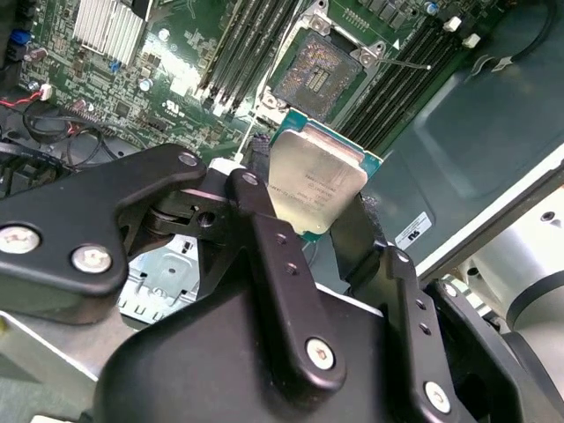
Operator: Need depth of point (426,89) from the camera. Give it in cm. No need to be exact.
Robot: About 29 centimetres
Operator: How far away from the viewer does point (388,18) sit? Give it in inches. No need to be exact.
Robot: About 10 inches
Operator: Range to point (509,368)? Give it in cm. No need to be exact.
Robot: About 9 centimetres
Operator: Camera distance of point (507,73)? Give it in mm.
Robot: About 233 millimetres
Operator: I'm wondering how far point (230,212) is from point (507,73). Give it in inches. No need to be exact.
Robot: About 9 inches
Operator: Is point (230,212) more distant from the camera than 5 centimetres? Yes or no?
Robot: Yes
